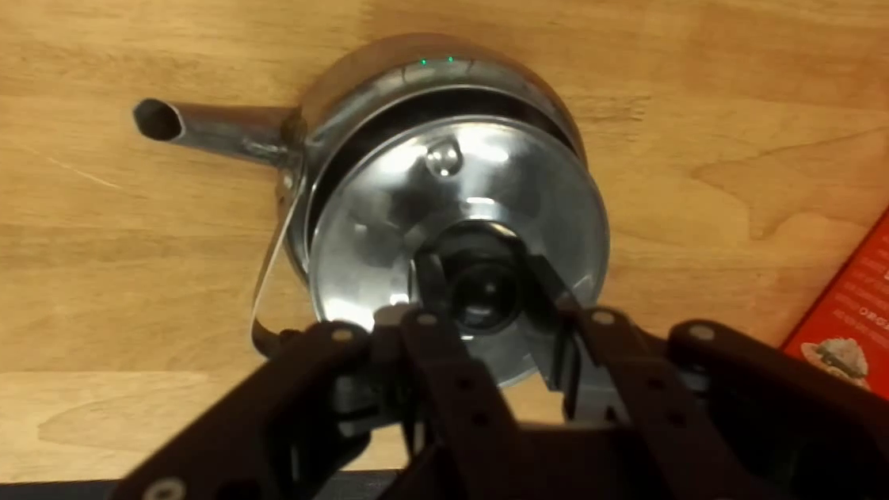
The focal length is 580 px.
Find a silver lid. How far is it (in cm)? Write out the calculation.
Pixel: (471, 167)
Endpoints: (314, 234), (601, 201)
Apparent span = √((601 − 314)² + (234 − 201)²) = 289 px
Actual span ≈ 8.8 cm
Depth = focal length × actual span / apparent span = 580 × 8.8 / 289 = 17.7 cm
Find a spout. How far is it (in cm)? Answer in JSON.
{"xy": [235, 131], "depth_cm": 23.1}
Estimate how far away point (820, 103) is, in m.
0.275
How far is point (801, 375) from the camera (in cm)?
10.7
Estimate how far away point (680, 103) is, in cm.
26.5
